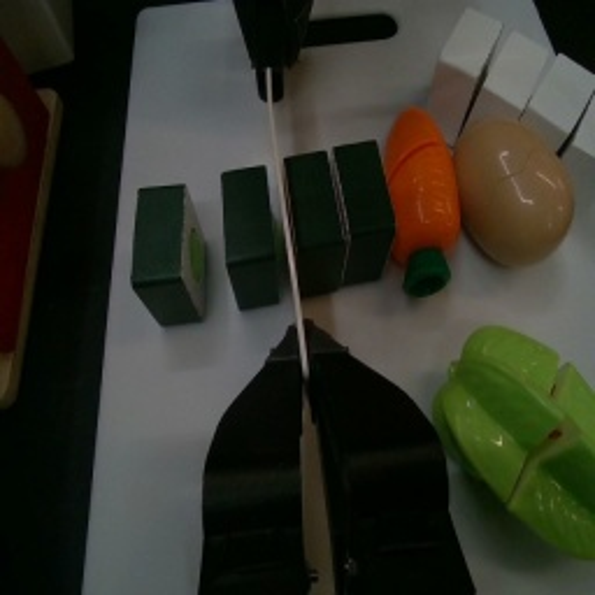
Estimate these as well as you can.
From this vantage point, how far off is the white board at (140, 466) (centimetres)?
17.7

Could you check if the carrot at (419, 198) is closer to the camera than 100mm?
nope

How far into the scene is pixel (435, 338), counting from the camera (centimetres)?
19.3

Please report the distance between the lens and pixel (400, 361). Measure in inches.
7.5

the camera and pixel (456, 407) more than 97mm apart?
yep

